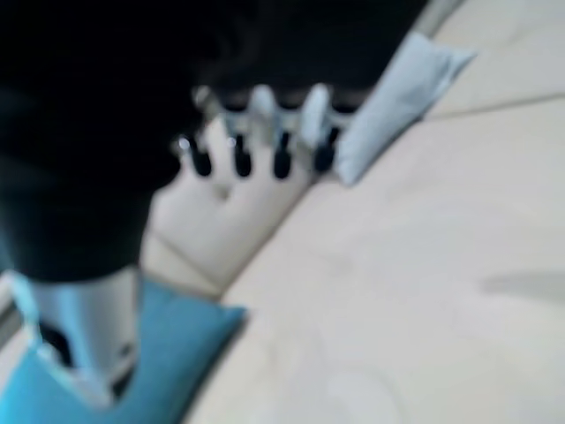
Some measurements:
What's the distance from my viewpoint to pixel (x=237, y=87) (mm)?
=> It's roughly 83 millimeters from the lens.
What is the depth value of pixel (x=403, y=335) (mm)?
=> It's about 282 millimeters away.
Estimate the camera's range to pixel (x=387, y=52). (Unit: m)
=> Estimated at 0.07 meters.
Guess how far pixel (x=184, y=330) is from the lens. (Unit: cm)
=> Estimated at 49 centimeters.
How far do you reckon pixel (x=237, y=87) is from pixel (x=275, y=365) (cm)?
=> Close to 38 centimeters.
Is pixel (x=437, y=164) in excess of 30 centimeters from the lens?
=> yes
